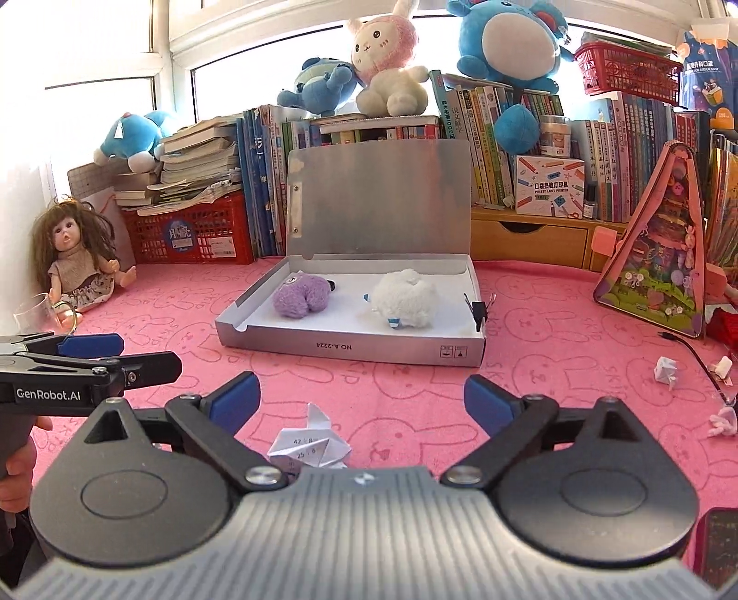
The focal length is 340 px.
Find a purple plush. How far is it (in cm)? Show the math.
Position in the image: (300, 298)
Opposite edges: (276, 289), (328, 304)
Size in the image = √((328 - 276)² + (304 - 289)²) = 54 px
True size ≈ 7.1 cm
Distance = focal length × true size / size in the image = 340 × 7.1 / 54 = 44.7 cm
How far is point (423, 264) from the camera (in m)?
0.515
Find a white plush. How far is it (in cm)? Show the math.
Position in the image: (406, 300)
Opposite edges: (369, 296), (437, 299)
Size in the image = √((437 - 369)² + (299 - 296)²) = 68 px
True size ≈ 8.2 cm
Distance = focal length × true size / size in the image = 340 × 8.2 / 68 = 41.0 cm
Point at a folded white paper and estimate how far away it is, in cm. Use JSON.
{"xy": [309, 446], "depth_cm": 21.3}
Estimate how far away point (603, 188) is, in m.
0.448
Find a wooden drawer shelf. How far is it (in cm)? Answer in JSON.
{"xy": [531, 236], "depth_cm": 50.9}
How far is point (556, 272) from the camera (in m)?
0.492
